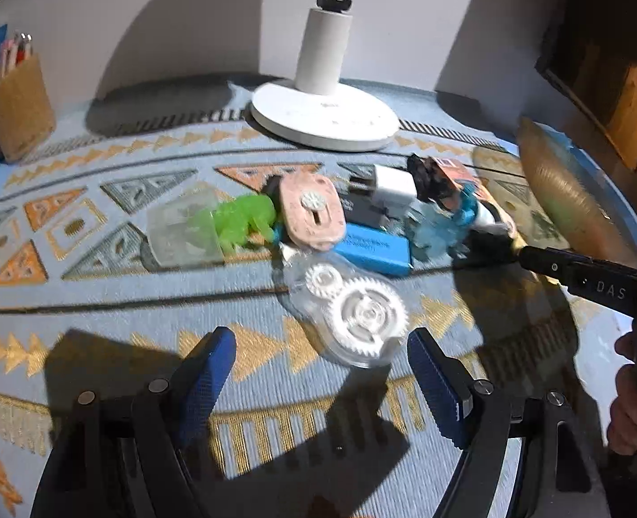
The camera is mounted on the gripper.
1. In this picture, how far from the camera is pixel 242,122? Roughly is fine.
Around 0.24 m
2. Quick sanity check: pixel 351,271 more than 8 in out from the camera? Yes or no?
No
